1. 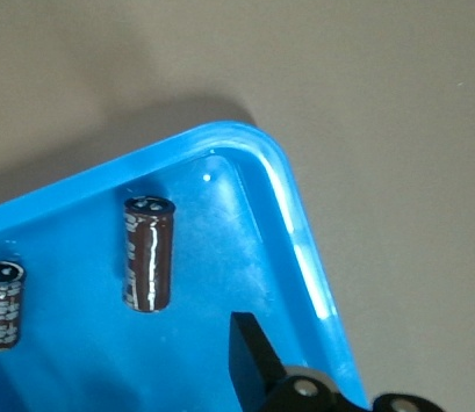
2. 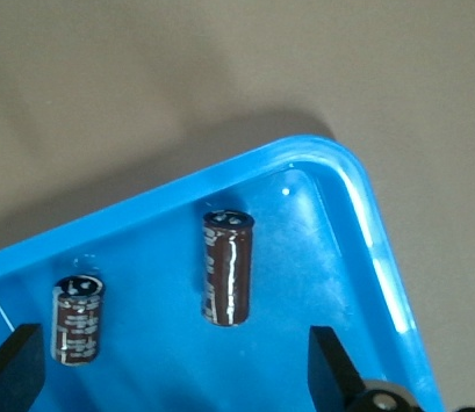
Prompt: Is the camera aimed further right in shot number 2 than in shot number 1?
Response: no

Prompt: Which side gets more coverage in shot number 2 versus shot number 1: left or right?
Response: left

